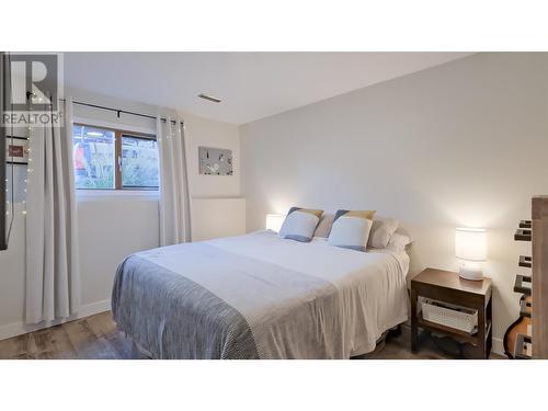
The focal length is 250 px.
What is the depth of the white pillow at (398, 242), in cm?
222.0
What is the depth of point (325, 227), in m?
2.664
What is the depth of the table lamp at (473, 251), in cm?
185.8
